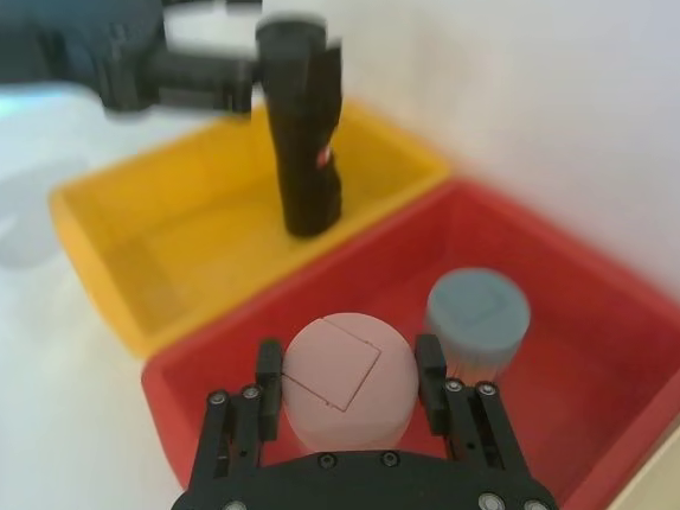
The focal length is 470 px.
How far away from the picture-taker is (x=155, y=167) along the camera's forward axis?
1.152 ft

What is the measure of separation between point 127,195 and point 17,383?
0.481ft

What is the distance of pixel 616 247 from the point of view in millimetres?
300

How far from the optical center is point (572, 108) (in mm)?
294

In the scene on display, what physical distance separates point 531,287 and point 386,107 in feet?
0.654

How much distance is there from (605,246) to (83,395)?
34.0 centimetres

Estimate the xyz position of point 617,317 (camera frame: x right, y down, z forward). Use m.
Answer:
(0.161, 0.036, 0.271)

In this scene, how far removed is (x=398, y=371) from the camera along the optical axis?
0.161 meters

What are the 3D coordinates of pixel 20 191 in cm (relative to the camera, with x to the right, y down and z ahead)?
(-26.1, -5.2, 37.1)

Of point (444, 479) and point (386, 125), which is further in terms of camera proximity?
point (386, 125)

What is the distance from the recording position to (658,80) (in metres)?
0.248

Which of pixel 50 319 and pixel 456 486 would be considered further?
pixel 50 319

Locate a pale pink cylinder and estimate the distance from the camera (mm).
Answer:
(345, 381), 159 mm

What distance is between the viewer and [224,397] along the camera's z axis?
14.6cm

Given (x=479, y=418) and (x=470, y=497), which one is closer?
(x=470, y=497)

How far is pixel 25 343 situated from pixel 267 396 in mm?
232

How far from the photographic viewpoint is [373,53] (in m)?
0.394

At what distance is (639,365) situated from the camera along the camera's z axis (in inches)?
10.62
